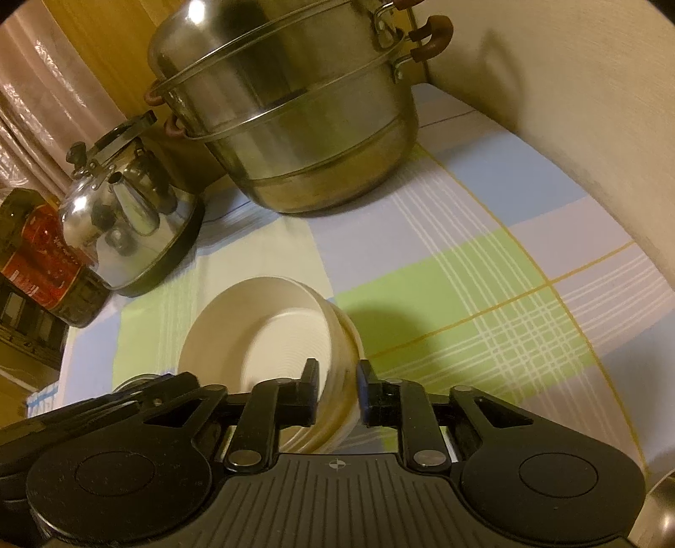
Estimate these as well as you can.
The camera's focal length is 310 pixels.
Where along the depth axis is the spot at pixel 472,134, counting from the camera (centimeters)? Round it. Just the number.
35

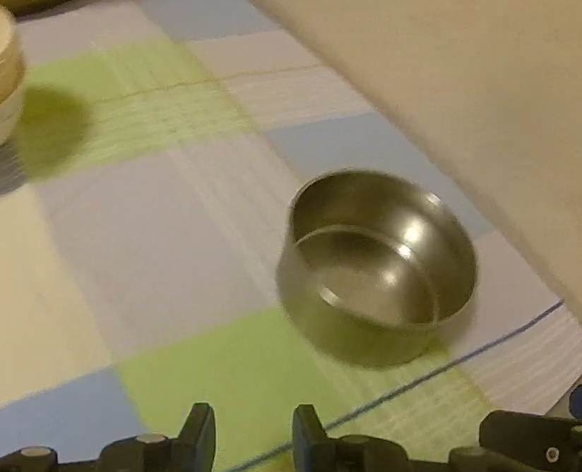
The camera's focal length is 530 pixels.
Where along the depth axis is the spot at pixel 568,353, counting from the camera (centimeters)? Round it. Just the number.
33

